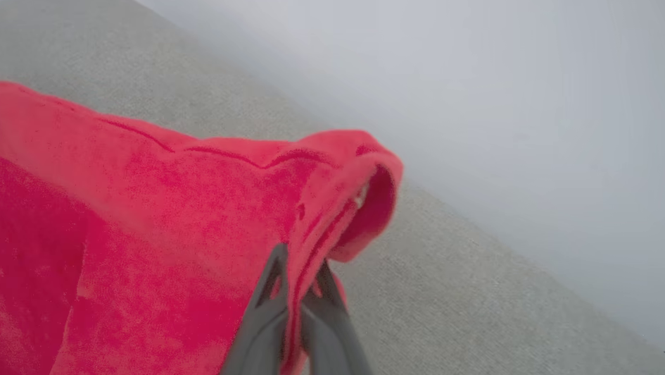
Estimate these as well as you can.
Of the pair pixel (x=478, y=324) and pixel (x=277, y=126), the one farther out is pixel (x=277, y=126).
The real-world distance between pixel (x=338, y=30) and pixel (x=659, y=8) is approximately 11.2 in.
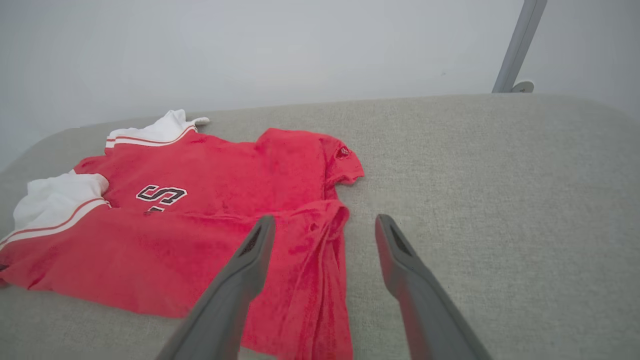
Of the pair pixel (x=50, y=303) and pixel (x=486, y=56), the one farther out is pixel (x=486, y=56).
The real-world distance between pixel (x=50, y=303) and pixel (x=441, y=211) is approximately 16.0 in.
